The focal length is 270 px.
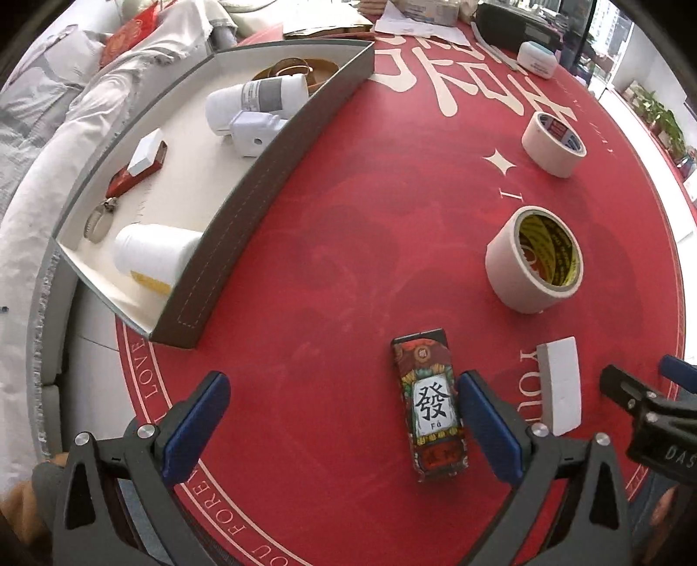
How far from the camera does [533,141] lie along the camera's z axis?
0.457 ft

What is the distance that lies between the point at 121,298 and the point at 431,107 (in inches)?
10.69

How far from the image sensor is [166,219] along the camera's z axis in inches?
5.88

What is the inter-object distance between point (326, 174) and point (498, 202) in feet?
0.358

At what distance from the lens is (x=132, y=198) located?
0.534 feet

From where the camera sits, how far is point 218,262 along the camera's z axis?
11.9 centimetres

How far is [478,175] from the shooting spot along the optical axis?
14.6cm

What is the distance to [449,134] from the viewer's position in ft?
0.522

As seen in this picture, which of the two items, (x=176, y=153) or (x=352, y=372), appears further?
(x=176, y=153)

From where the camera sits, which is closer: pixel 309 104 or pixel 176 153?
pixel 309 104

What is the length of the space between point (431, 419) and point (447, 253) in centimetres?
8.2

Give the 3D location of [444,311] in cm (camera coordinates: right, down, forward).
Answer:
(4.9, 0.7, 12.2)

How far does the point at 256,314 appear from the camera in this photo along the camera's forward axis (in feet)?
0.421

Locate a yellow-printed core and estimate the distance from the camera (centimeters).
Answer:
(534, 261), 12.6 centimeters

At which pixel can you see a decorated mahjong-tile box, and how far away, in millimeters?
(431, 405), 99 millimeters

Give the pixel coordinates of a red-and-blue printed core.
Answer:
(557,130)

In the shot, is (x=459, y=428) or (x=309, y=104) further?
(x=309, y=104)

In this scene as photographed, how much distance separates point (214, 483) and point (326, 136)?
226mm

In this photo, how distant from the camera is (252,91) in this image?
130 mm

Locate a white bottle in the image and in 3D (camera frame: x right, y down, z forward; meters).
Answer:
(148, 257), at (-0.092, -0.019, 0.102)

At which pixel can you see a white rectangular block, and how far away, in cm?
(562, 385), 9.5 cm

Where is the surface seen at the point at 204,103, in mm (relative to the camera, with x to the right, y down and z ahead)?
(-145, -204, 199)

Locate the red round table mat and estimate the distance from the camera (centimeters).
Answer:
[331, 270], 13.2 centimeters
